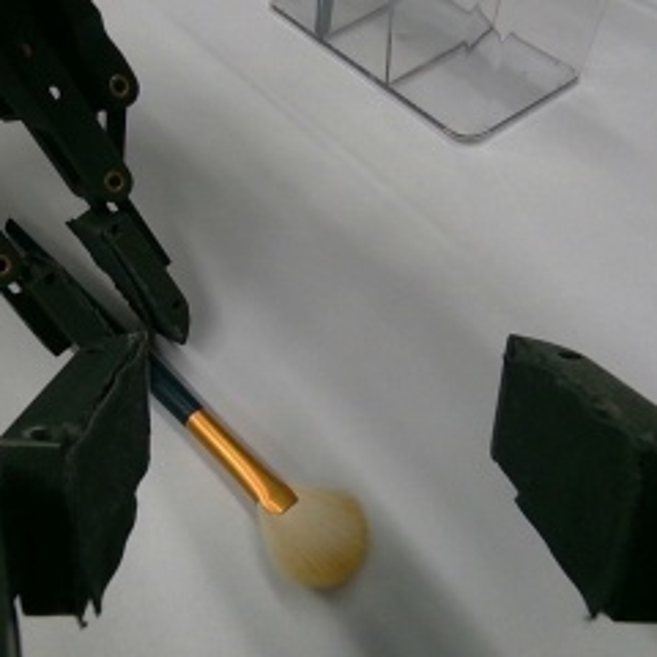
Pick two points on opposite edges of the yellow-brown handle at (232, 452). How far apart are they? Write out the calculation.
Real size ≈ 3.4 cm
Endpoints: (194, 414), (287, 507)
Size in the image = sqrt((287 - 194)^2 + (507 - 414)^2) = 132 px
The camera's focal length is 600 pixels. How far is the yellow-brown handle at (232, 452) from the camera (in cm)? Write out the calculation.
Depth = focal length * real size / size in the image = 600 * 3.4 / 132 = 15.5 cm
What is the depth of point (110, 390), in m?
0.079
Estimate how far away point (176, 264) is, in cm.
19.6
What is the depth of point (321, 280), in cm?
18.4
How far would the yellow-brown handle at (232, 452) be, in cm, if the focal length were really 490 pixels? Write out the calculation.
Depth = focal length * real size / size in the image = 490 * 3.4 / 132 = 12.6 cm
